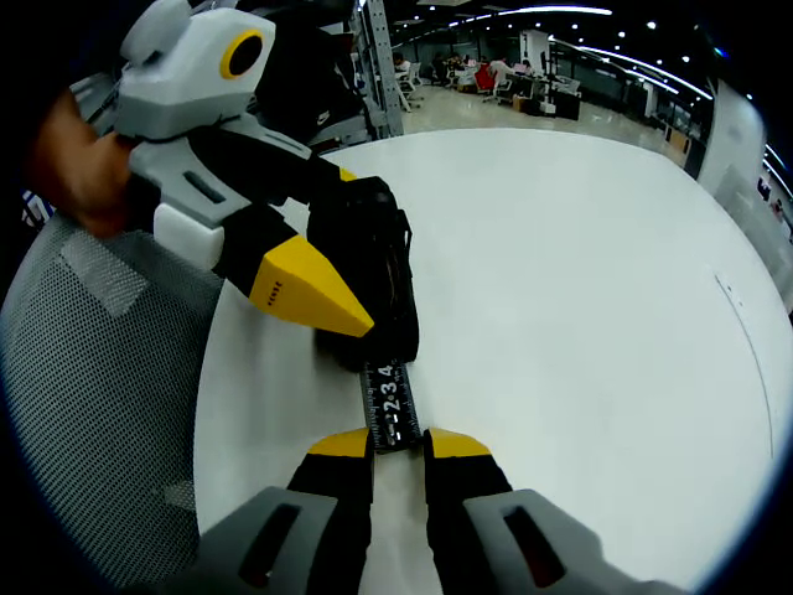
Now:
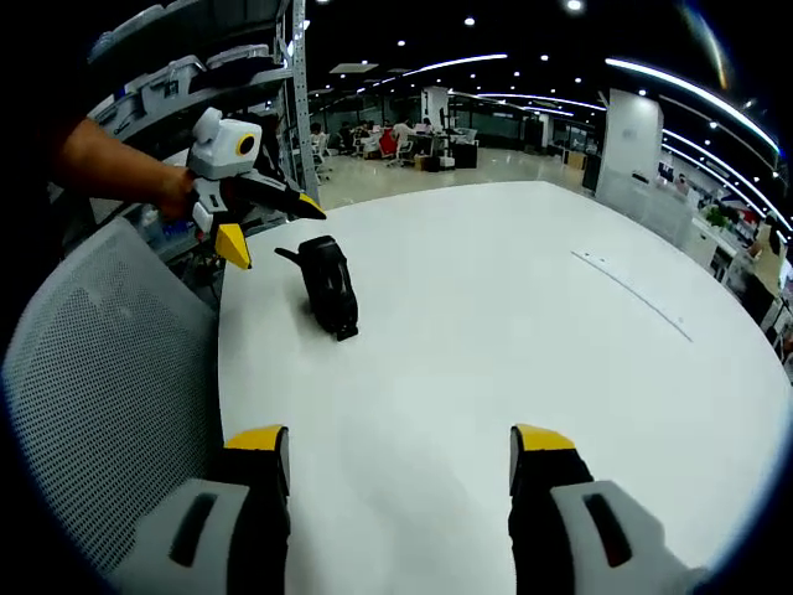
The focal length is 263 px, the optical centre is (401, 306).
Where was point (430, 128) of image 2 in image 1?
[530, 70]
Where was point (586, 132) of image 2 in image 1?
[690, 114]
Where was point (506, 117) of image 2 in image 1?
[609, 76]
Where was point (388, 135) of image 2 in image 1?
[485, 71]
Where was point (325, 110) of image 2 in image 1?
[415, 41]
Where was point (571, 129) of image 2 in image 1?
[675, 107]
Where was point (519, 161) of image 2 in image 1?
[620, 125]
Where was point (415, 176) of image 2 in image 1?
[513, 116]
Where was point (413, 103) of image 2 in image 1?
[511, 44]
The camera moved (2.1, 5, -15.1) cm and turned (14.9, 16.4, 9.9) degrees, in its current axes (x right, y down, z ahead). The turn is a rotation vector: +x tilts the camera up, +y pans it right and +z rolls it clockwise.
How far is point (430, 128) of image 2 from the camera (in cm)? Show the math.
In image 1: (530, 70)
Lens distortion: too large to triangulate
Estimated depth ≈ 441.2 cm
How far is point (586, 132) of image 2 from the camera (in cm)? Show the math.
In image 1: (690, 114)
Lens distortion: too large to triangulate
Estimated depth ≈ 394.0 cm
